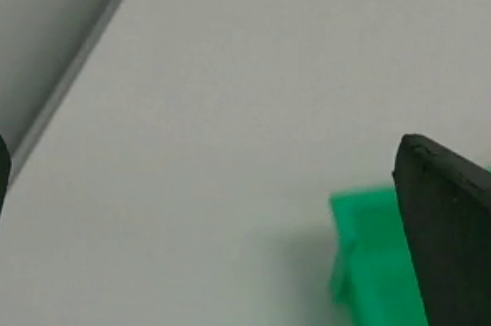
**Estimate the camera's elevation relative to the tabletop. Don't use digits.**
Forty-two centimetres

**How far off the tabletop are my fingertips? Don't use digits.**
Twenty-nine centimetres

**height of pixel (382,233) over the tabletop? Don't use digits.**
Four centimetres

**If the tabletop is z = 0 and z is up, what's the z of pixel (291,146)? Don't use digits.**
Zero centimetres

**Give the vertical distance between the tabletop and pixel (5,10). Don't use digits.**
Four centimetres

